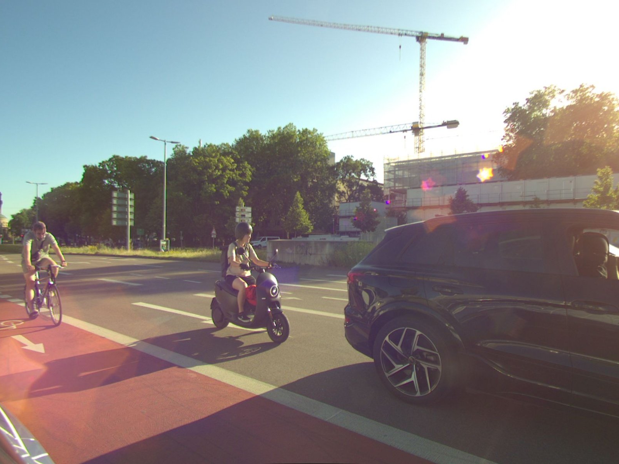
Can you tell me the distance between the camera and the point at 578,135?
4693 centimetres

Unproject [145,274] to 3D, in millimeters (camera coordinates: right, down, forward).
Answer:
(-6695, 1691, 15785)

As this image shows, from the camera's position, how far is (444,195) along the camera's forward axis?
5073 cm

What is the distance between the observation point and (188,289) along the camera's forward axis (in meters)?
11.2

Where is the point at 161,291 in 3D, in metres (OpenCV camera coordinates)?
(-4.06, 1.60, 10.65)

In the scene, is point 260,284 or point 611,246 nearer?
point 611,246

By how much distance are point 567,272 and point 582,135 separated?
5535 cm

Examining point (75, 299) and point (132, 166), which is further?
point (132, 166)

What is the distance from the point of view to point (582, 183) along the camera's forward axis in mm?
41200

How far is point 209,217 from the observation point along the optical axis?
6461 cm

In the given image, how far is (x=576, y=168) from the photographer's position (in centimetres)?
4738

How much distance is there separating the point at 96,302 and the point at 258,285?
532cm

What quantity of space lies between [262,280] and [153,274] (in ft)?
39.5

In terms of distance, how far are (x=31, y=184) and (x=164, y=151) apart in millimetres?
31221

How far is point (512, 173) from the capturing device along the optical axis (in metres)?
58.5

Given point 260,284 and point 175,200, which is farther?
point 175,200

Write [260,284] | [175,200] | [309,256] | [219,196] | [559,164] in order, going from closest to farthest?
[260,284] → [309,256] → [559,164] → [175,200] → [219,196]

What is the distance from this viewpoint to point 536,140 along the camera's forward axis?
165 ft

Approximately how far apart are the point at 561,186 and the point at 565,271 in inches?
1881

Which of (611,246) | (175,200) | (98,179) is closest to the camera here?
(611,246)

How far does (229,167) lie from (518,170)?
46.3 metres

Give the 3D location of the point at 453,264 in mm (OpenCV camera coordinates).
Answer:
(1198, 260, 3190)

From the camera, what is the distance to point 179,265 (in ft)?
67.9
